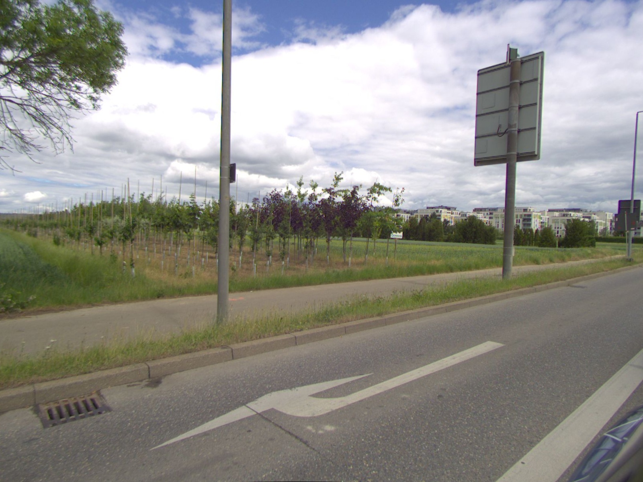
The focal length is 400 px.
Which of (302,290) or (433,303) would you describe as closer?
(433,303)

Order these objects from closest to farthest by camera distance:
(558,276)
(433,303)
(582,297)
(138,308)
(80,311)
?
1. (433,303)
2. (80,311)
3. (138,308)
4. (582,297)
5. (558,276)

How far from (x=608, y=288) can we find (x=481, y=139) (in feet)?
20.5

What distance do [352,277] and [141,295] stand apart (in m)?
9.25

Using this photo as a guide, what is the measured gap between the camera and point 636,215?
79.3 feet

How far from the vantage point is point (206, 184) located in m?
21.0

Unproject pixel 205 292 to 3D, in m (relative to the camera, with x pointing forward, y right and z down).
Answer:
(12.49, -3.69, 1.58)

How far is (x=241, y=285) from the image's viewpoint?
13.6m

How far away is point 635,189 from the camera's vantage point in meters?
29.0

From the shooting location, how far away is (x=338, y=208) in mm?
24437

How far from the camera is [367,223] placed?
2657 cm

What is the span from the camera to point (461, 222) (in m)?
77.3

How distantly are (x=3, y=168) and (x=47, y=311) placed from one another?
10.6 ft

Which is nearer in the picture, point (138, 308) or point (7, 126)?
point (138, 308)

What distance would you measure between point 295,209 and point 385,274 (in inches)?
420

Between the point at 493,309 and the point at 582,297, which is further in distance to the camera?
the point at 582,297

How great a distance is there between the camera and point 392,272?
65.1 ft

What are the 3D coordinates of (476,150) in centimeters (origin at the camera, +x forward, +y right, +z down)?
(1517, 572, -325)

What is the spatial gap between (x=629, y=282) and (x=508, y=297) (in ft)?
23.0

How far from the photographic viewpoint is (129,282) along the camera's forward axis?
12275 mm

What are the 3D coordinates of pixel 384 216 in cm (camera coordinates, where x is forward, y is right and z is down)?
(2686, 413, -156)

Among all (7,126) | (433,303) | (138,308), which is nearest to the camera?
(433,303)

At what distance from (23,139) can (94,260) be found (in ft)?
23.3
